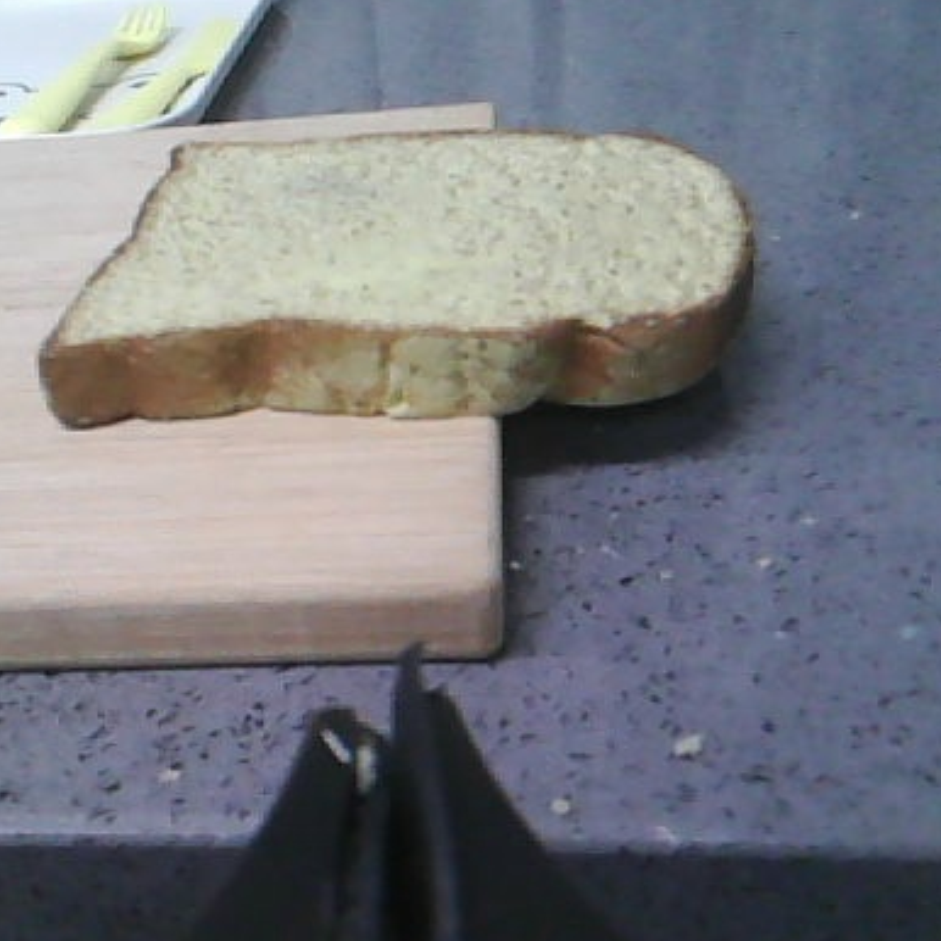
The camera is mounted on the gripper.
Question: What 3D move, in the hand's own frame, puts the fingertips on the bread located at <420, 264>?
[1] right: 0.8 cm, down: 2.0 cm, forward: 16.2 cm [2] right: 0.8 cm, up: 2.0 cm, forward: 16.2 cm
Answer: [2]

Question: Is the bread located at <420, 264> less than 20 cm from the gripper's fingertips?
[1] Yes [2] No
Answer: [1]

